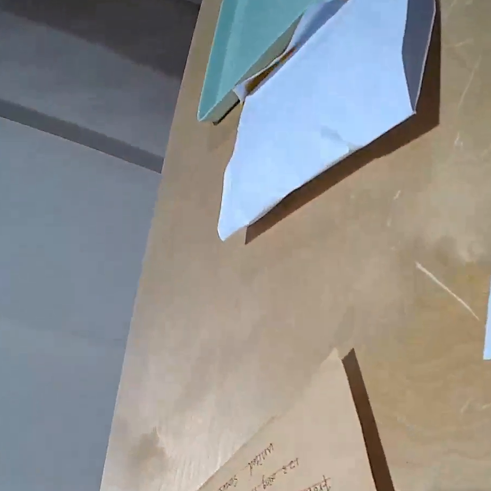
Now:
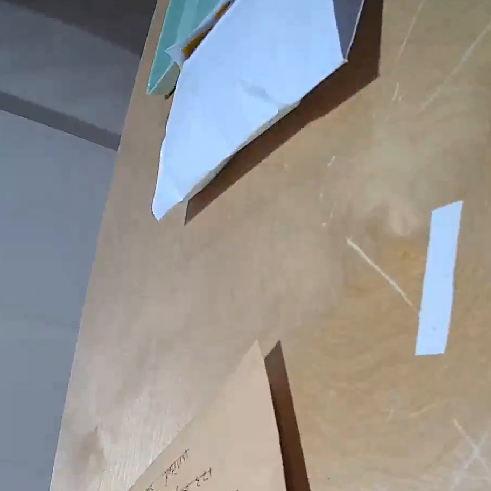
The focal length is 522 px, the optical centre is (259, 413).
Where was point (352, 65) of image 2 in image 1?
[419, 116]
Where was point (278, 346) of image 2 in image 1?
[352, 352]
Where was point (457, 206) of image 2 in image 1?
out of view
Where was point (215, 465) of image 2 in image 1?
[301, 455]
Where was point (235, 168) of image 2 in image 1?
[298, 196]
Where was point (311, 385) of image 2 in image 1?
[387, 386]
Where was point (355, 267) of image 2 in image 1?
[425, 287]
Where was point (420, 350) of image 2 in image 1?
[487, 355]
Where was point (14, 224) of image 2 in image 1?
[45, 238]
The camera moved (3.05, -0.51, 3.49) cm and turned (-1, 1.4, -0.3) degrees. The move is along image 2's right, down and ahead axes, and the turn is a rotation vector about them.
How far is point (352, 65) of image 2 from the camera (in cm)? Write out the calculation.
Match in image 1: (419, 116)
Lens distortion: too large to triangulate
Estimated depth ≈ 20.2 cm
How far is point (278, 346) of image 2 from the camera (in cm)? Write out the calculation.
Match in image 1: (352, 352)
Lens distortion: small
Without the rotation = (352, 352) rotated by (1, -1.4, 0.3) degrees = (339, 343)
Parallax in x = 339 - 278 = 61 px
Pixels from centre = 339 - 259 = 80 px
Depth = (focal length * move right - pixels from centre * move ahead) / parallax = (522 * 3.05 - 80 * 3.49) / 61 = (1592.1 - 279.2) / 61 = 1312.9 / 61 = 21.5 cm
